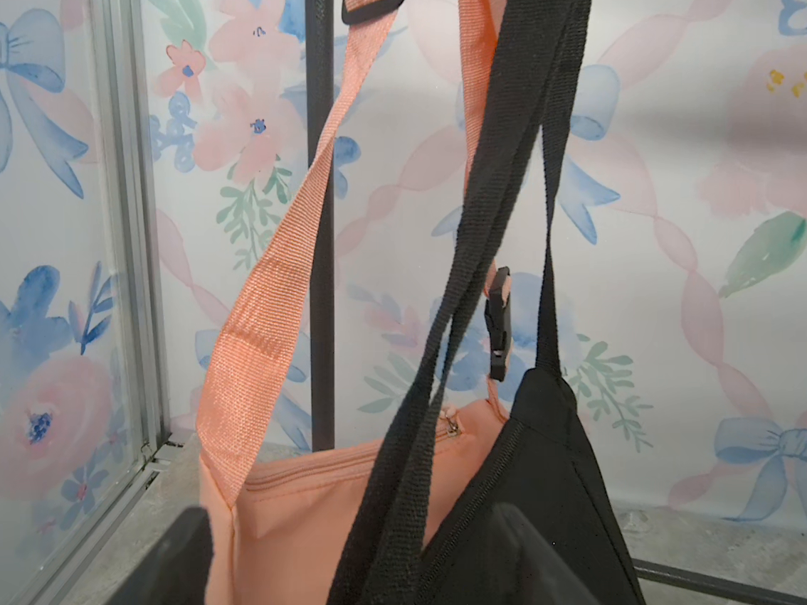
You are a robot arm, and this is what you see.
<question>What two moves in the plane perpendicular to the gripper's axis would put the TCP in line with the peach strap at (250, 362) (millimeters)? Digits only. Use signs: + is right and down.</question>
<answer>-44, 46</answer>
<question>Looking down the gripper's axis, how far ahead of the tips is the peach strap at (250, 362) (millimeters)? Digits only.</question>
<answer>104</answer>
